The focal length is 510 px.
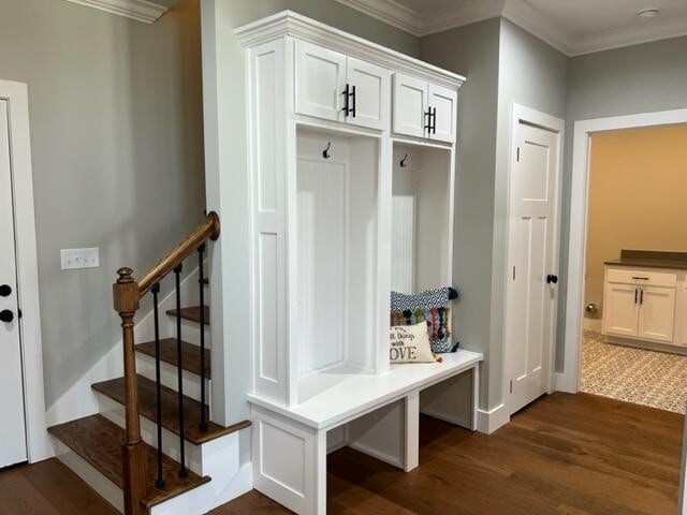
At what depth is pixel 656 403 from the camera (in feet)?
12.5

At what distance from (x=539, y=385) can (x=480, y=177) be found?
1.73m

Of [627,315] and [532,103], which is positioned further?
[627,315]

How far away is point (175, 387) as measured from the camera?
2.87 m

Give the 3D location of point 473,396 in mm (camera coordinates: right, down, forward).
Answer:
(835, 889, 3279)

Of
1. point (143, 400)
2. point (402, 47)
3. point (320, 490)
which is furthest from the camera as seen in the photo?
point (402, 47)

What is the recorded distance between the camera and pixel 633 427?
3.39 metres

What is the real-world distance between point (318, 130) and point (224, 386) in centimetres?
132

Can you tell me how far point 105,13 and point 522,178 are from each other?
9.04 ft

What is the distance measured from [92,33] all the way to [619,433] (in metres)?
4.02

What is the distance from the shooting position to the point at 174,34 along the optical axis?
328 centimetres

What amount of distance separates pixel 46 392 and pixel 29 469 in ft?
1.31

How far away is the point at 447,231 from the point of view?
3.30 m

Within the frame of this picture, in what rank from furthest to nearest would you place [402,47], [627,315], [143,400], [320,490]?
1. [627,315]
2. [402,47]
3. [143,400]
4. [320,490]

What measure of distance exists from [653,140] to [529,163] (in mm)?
3019

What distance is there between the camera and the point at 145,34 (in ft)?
10.3

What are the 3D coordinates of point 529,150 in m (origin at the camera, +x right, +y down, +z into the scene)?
(1.28, -0.73, 3.52)

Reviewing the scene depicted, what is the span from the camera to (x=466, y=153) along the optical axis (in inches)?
129

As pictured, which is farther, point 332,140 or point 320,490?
point 332,140

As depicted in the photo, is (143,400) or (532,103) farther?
(532,103)

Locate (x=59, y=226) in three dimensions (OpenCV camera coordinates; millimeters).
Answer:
(-1579, -170, 2850)

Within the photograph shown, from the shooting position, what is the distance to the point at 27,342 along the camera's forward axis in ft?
9.00

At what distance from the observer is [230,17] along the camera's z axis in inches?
92.7
